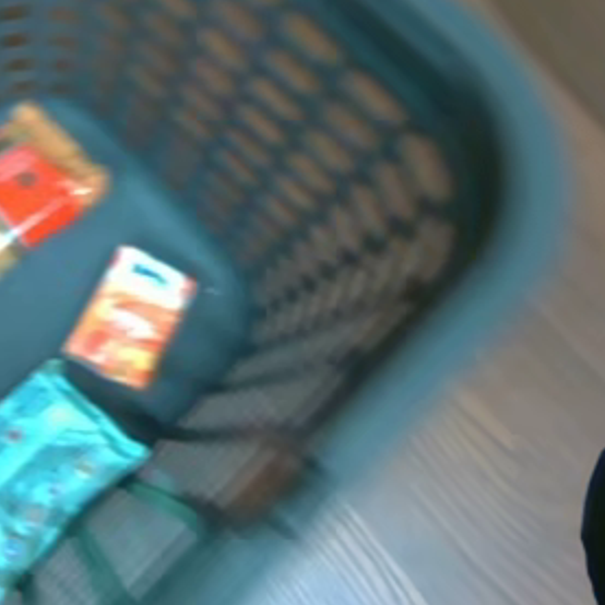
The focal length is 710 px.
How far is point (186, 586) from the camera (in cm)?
18.1
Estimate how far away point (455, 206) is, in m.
0.272
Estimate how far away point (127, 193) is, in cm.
47.4
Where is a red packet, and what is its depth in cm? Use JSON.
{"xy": [145, 291], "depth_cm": 42.8}
